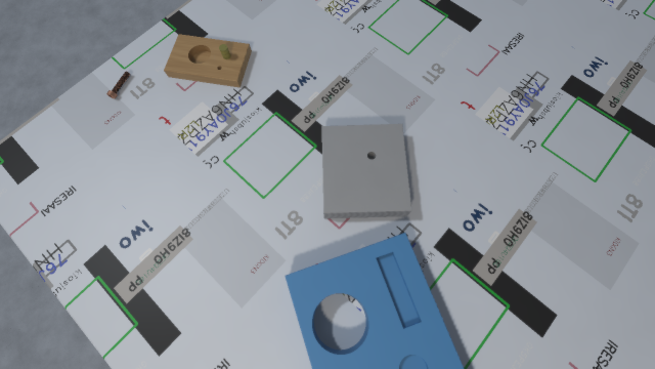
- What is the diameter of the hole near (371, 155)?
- 7 millimetres
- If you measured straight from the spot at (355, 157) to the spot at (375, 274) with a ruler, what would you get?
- 91 millimetres
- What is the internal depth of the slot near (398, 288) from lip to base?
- 5 millimetres
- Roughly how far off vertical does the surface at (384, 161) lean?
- 90 degrees
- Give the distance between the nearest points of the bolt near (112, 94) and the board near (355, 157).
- 193 millimetres
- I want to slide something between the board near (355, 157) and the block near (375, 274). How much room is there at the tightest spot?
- 17 millimetres
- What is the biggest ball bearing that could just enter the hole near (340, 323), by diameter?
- 38 millimetres
